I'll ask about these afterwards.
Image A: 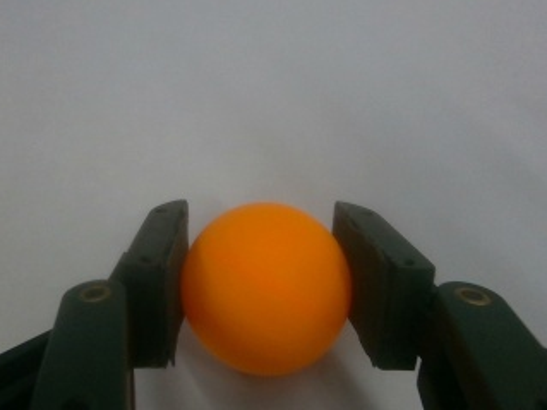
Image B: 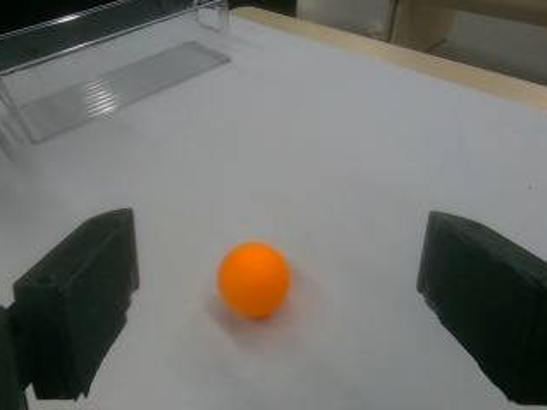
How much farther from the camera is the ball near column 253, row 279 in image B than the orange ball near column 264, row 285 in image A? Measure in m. 0.12
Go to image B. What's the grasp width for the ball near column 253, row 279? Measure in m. 0.04
